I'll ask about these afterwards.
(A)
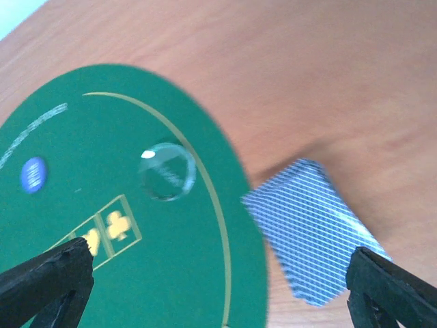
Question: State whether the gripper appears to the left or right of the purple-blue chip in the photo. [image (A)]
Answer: right

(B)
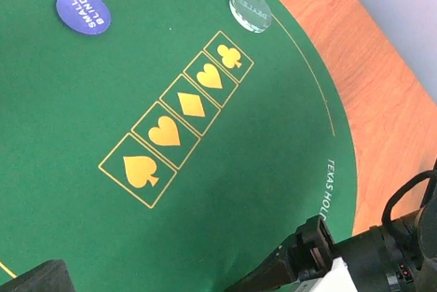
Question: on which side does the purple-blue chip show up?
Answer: left

